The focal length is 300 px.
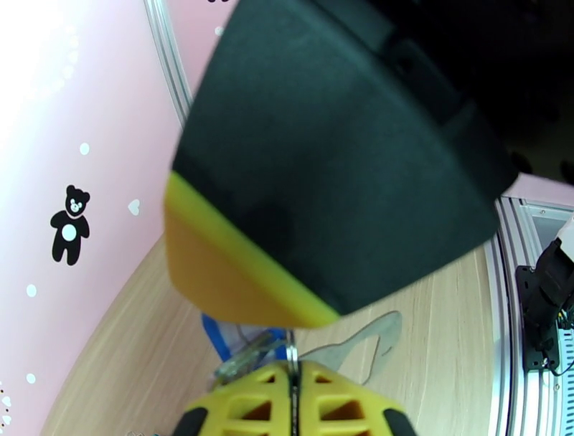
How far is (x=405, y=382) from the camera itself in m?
0.327

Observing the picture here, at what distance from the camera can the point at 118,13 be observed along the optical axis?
1.414 feet

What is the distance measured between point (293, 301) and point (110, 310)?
0.628m

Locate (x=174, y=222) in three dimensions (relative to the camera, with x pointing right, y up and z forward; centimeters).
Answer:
(-2.0, 0.0, 4.6)

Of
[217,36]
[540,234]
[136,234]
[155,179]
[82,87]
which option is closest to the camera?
[82,87]

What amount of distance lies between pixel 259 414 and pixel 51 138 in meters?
0.569

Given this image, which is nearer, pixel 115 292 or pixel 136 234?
pixel 115 292

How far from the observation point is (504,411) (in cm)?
25.4

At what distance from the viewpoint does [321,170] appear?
4.0 centimetres

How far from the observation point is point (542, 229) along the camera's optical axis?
455 millimetres

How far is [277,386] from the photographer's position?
72mm

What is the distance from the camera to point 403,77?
41mm

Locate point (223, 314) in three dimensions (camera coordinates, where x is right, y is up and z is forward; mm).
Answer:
(-15, -19, 61)

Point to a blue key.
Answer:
[213,335]

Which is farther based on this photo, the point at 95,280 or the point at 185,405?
the point at 95,280

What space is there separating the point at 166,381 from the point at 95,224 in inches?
13.24

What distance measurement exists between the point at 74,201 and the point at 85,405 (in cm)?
38.1

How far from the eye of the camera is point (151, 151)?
2.046ft
